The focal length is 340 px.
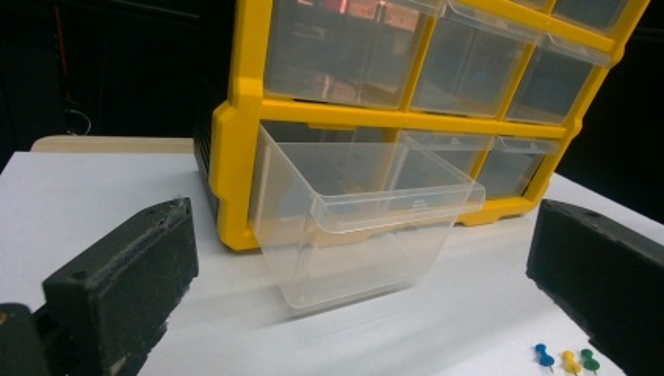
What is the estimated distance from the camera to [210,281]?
0.234 metres

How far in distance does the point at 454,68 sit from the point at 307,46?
0.429 feet

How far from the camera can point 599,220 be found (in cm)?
7.6

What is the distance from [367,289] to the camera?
0.724ft

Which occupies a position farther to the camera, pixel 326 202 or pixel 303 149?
pixel 303 149

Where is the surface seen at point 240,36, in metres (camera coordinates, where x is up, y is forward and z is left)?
(0.084, 0.188, 0.051)

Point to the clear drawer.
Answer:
(360, 227)

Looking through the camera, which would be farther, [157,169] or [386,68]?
[157,169]

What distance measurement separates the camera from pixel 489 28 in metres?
0.259

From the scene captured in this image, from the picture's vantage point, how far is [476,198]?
207 millimetres

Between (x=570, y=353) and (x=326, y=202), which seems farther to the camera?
(x=570, y=353)

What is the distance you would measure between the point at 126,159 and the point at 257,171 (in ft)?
0.693

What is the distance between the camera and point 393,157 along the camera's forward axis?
264 millimetres

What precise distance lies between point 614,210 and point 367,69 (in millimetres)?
530

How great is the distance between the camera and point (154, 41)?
114.8cm

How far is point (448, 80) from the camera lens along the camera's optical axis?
279 mm

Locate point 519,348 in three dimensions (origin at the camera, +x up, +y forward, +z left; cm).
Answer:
(-11.5, 24.2, -13.4)

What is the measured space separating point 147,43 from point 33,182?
105.2 centimetres
